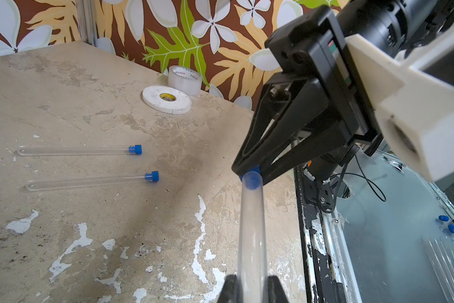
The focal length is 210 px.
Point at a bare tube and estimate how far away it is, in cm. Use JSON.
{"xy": [251, 274], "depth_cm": 9.0}
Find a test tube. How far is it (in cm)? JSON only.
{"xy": [24, 150], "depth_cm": 31.1}
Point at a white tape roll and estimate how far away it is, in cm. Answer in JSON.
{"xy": [168, 100], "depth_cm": 54.9}
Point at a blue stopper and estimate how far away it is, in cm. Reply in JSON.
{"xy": [151, 177], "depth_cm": 34.6}
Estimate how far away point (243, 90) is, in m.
0.732
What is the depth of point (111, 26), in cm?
66.7
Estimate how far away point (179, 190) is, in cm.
35.9
